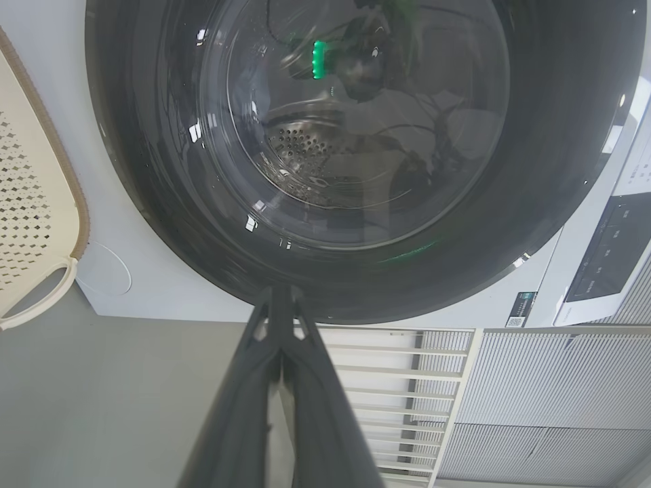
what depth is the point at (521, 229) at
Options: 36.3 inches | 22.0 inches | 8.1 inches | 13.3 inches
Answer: 13.3 inches
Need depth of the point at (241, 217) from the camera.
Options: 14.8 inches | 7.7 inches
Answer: 14.8 inches
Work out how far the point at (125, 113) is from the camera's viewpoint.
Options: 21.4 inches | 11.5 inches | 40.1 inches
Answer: 11.5 inches
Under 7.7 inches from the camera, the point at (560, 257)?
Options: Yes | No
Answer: No
